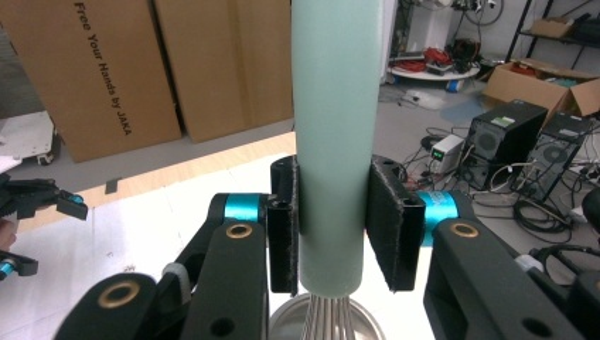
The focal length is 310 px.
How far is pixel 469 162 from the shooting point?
4.927 feet

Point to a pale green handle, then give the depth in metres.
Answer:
[333, 142], 0.087 metres

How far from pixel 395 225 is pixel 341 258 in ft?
0.094

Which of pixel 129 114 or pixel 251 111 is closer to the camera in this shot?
pixel 129 114

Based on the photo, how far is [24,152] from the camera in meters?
1.797

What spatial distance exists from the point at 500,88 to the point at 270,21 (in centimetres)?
167.7

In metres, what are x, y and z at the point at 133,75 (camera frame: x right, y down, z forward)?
(-0.909, -0.522, 1.680)

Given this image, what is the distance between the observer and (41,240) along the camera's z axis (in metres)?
0.491

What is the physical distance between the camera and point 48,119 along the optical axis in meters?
2.137

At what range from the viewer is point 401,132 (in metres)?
2.014

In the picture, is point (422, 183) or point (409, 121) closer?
point (422, 183)

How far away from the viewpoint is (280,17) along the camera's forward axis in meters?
1.822

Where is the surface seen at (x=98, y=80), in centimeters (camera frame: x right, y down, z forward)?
(-105.8, -47.8, 160.9)

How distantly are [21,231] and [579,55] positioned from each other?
3192 mm

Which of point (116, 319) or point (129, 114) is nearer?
point (116, 319)

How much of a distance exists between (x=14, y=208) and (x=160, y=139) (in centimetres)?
165.0

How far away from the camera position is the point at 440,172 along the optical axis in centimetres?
157.5

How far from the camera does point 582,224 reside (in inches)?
51.80
